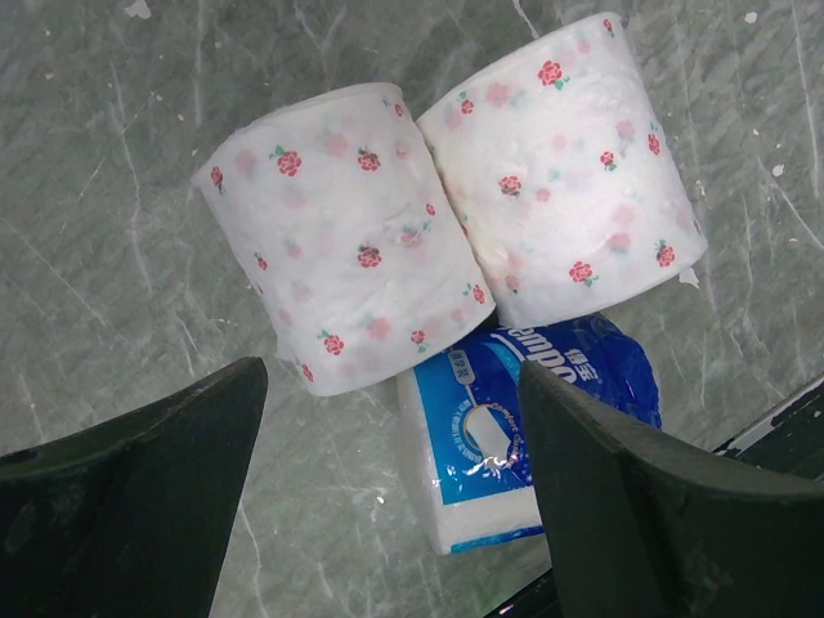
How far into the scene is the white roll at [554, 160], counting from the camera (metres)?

0.209 metres

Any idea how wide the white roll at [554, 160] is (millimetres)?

96 millimetres

